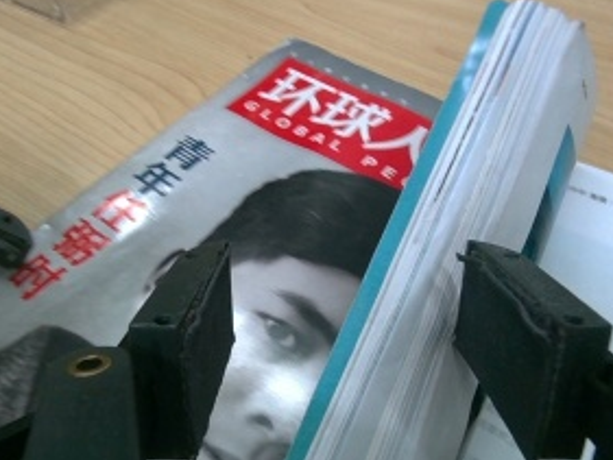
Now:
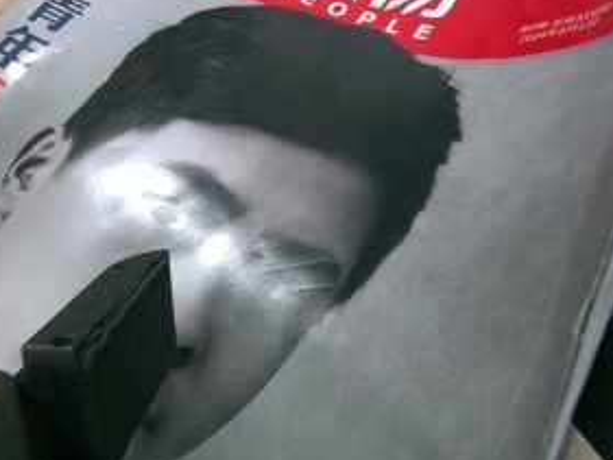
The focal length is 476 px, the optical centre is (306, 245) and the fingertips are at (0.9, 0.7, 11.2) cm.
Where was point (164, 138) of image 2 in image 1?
[276, 271]
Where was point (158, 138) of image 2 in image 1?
[271, 270]
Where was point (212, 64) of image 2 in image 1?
[314, 215]
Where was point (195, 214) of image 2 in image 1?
[300, 335]
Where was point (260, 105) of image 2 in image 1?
[350, 253]
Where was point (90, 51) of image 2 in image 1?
[214, 190]
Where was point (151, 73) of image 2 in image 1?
[265, 215]
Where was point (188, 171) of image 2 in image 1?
[294, 299]
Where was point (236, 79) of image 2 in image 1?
[332, 230]
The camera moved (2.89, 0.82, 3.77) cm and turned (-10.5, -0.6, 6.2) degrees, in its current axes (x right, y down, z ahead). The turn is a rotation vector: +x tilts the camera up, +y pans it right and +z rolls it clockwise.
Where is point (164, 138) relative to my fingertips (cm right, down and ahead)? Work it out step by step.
Same point in image 1: (276, 271)
Lens distortion: small
Without the rotation = (276, 271) rotated by (10.5, 0.6, -6.2) degrees = (279, 186)
Shift in x = 279 - 164 = 115 px
Pixels from centre = 279 - 306 = -27 px
Depth = (focal length * move right - pixels from centre * move ahead) / shift = (476 * 2.89 - (-27) * 3.77) / 115 = (1375.64 - (-101.79)) / 115 = 1477.43 / 115 = 12.8 cm
Right of the camera = (x - centre x) * depth / focal length = (164 - 306) * 12.8 / 476 = -3.8 cm
Down from the camera = (y - centre y) * depth / focal length = (138 - 245) * 12.8 / 476 = -2.9 cm
Offset = (right, down, depth) - fingertips = (-3.8, -2.9, 12.8) - (0.9, 0.7, 11.2) = (-4.7, -3.6, 1.6) cm
If I closed now, would that point be between the fingertips? no
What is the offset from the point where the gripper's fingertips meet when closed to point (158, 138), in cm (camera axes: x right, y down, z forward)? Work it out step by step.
Same point in image 1: (271, 270)
Lens distortion: small
Without the rotation = (271, 270) rotated by (10.5, 0.6, -6.2) degrees = (274, 186)
Shift in x = 274 - 158 = 116 px
Pixels from centre = 274 - 306 = -32 px
Depth = (focal length * move right - pixels from centre * move ahead) / shift = (476 * 2.89 - (-32) * 3.77) / 116 = (1375.64 - (-120.64)) / 116 = 1496.28 / 116 = 12.9 cm
Right of the camera = (x - centre x) * depth / focal length = (158 - 306) * 12.9 / 476 = -4.0 cm
Down from the camera = (y - centre y) * depth / focal length = (138 - 245) * 12.9 / 476 = -2.9 cm
Offset = (right, down, depth) - fingertips = (-4.0, -2.9, 12.9) - (0.9, 0.7, 11.2) = (-4.9, -3.6, 1.7) cm
If I closed now, would that point be between the fingertips? no
